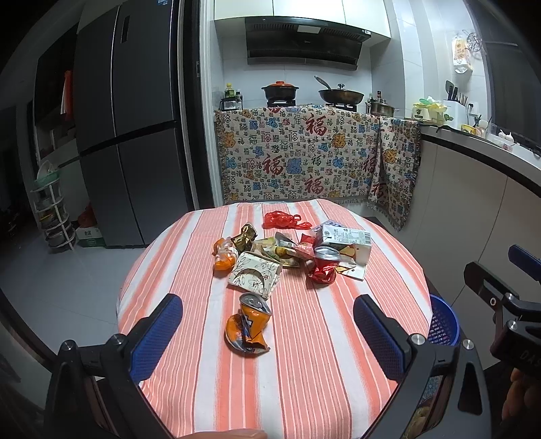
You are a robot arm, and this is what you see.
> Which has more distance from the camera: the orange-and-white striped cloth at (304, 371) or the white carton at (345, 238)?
Farther: the white carton
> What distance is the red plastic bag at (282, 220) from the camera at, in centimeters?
Roughly 53.6 cm.
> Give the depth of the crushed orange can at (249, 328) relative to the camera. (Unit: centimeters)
Approximately 25.5 cm.
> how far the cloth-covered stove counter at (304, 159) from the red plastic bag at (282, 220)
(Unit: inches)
They're about 27.9 in apart.
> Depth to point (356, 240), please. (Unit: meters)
The camera is 0.405 m from point (356, 240).
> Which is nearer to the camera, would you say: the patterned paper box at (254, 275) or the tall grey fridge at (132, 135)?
The patterned paper box, it seems.
